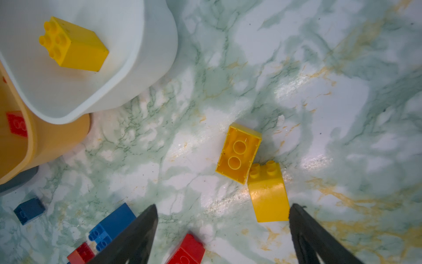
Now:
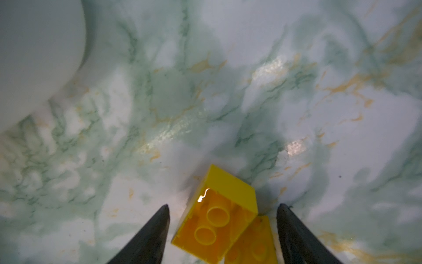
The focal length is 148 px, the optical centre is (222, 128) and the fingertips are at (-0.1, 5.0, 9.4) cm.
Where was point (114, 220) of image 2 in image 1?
[172, 164]
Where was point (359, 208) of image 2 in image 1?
[337, 157]
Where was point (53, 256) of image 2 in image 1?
[130, 190]
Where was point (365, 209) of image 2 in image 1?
[342, 159]
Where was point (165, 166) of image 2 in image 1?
[208, 126]
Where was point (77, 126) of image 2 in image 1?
[161, 101]
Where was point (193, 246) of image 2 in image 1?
[228, 171]
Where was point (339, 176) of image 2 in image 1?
[320, 133]
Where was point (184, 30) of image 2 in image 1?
[226, 46]
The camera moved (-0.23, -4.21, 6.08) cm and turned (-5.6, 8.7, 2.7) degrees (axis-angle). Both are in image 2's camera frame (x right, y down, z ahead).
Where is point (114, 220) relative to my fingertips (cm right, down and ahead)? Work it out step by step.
Match in image 1: (172, 164)
Lens distortion: small
Corrected for the turn = (172, 164) rotated by (5.6, -8.7, -2.7) degrees = (148, 154)
Parallax in y = 154 - 220 = -66 px
Pixels from centre = 154 - 128 = 26 px
Depth = (focal length × move down - pixels from centre × move ahead) / parallax = (148 × (-4.21) - 26 × 6.08) / (-66) = (-623.08 - 158.08) / (-66) = -781.16 / (-66) = 11.8 cm
Right of the camera ≈ -8.7 cm
Down from the camera ≈ 6.8 cm
From the fingertips = (right, down, depth) - fingertips = (-8.7, 6.8, 11.8) - (-0.1, 5.0, 9.4) = (-8.6, 1.8, 2.4) cm
Between the fingers? no
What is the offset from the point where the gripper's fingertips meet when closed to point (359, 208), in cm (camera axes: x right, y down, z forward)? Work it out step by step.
Match in image 1: (337, 157)
Lens distortion: small
Corrected for the turn = (337, 157) rotated by (5.6, -8.7, -2.7) degrees = (304, 136)
Parallax in y = 136 - 208 = -72 px
Pixels from centre = 136 - 128 = 8 px
Depth = (focal length × move down - pixels from centre × move ahead) / parallax = (148 × (-4.21) - 8 × 6.08) / (-72) = (-623.08 - 48.64) / (-72) = -671.72 / (-72) = 9.3 cm
Right of the camera ≈ 8.7 cm
Down from the camera ≈ 4.7 cm
From the fingertips = (right, down, depth) - fingertips = (8.7, 4.7, 9.3) - (-0.1, 5.0, 9.4) = (8.8, -0.3, -0.1) cm
Between the fingers? no
